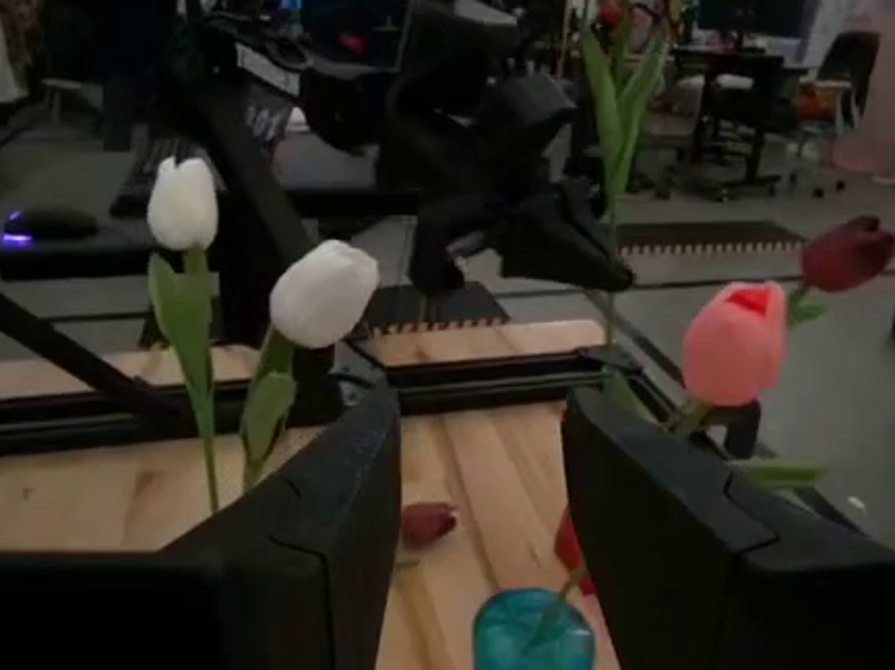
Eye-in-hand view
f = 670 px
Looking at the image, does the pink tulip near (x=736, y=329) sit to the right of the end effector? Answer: yes
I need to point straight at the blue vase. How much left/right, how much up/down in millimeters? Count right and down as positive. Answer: (42, 235)
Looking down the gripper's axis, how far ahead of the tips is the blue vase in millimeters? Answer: 186
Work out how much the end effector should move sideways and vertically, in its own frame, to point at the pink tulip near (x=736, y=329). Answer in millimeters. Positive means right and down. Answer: (87, 26)
